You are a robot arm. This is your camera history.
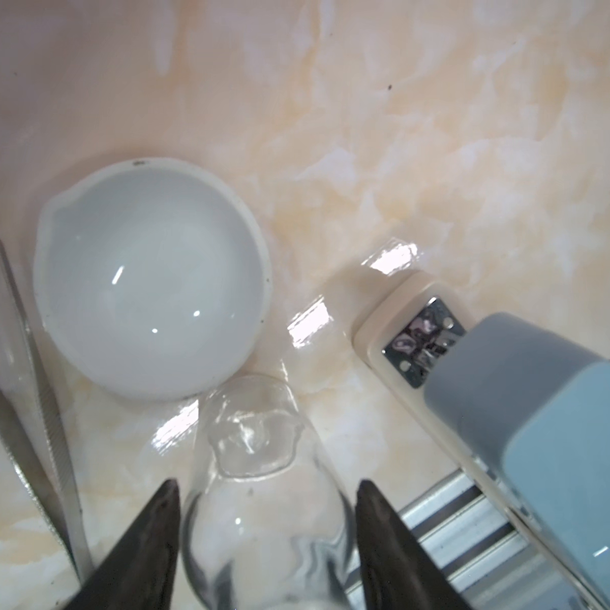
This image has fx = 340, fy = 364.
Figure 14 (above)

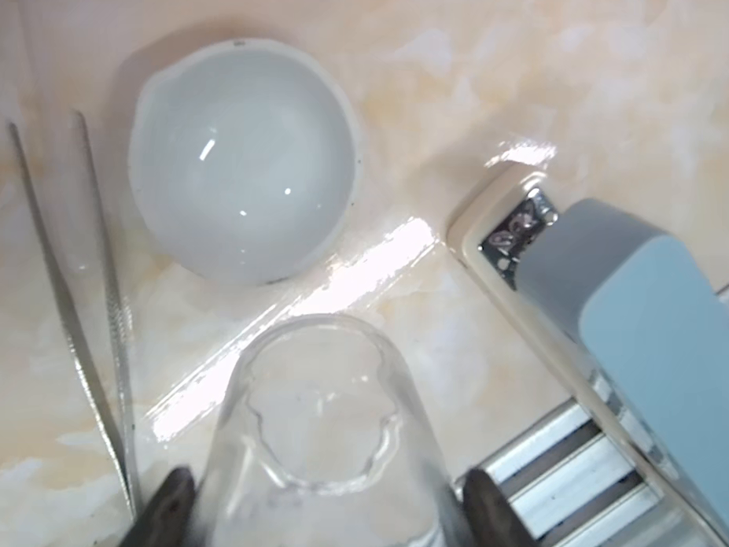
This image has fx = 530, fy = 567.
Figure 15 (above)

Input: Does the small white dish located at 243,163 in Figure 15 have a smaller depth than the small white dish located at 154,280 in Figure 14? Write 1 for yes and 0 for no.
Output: 0
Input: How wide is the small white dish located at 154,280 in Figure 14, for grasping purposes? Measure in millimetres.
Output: 67
